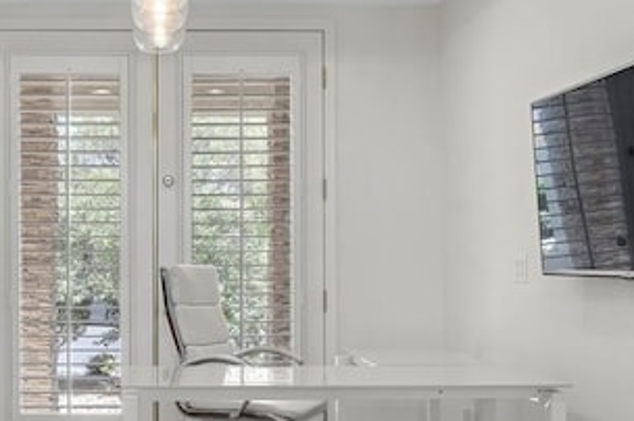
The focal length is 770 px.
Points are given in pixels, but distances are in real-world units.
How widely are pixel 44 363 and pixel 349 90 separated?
7.61 feet

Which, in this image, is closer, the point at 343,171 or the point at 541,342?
the point at 541,342

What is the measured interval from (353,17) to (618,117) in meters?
2.19

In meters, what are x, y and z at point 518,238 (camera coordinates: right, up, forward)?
(0.87, -0.13, 3.66)

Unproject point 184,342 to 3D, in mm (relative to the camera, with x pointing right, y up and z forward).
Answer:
(-629, -631, 3614)

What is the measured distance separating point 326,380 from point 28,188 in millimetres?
2266

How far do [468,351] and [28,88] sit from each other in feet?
9.13

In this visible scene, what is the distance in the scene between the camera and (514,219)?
3704 millimetres

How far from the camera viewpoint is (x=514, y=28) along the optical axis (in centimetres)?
375

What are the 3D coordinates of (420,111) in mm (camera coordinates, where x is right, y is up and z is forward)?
(565, 557, 4633)

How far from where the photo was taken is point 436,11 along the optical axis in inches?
185

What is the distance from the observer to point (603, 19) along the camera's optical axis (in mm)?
3074

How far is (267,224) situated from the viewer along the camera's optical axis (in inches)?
174

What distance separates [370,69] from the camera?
4596 mm

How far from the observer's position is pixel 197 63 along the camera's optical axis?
439 cm

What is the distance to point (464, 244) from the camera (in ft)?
14.0

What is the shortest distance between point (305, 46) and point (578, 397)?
2399mm

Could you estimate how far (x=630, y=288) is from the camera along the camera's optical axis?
2.85 metres

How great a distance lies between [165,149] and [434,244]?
1624 mm

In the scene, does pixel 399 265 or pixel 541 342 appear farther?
pixel 399 265

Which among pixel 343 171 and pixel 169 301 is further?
pixel 343 171
